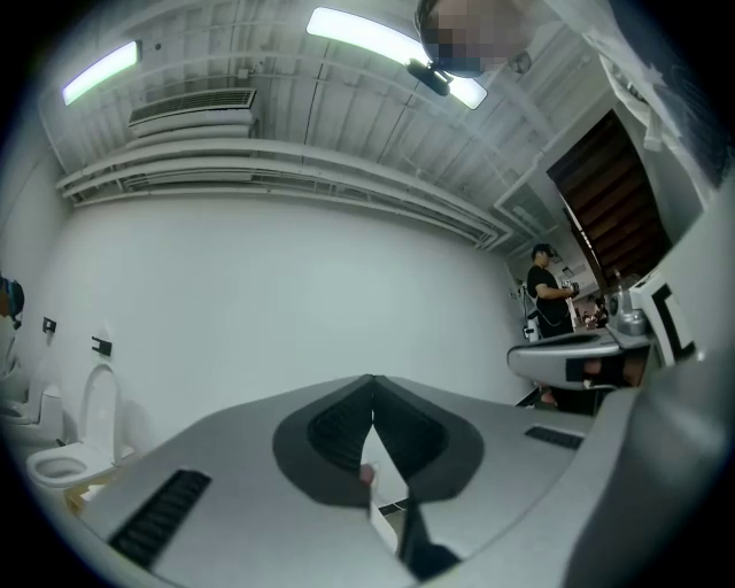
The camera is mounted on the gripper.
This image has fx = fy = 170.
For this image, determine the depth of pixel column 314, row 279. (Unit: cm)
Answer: The depth is 120.0 centimetres.
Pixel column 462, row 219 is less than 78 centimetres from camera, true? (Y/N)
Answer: N
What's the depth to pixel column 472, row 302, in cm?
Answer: About 176.0 centimetres from the camera.
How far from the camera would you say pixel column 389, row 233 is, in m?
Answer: Close to 1.693 metres.
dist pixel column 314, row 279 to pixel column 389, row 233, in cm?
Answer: Looks like 93.1 centimetres.
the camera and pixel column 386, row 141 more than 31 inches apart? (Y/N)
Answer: Y
